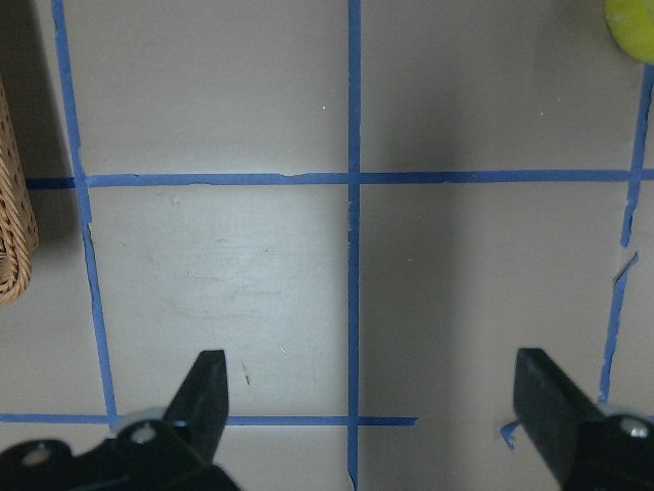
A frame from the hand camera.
estimated depth of the surface at (396, 51): 39 centimetres
estimated depth of the surface at (627, 220): 42 centimetres
estimated depth of the surface at (118, 53): 40 centimetres
estimated depth of the surface at (125, 61): 40 centimetres
estimated depth of the surface at (313, 390): 47 centimetres
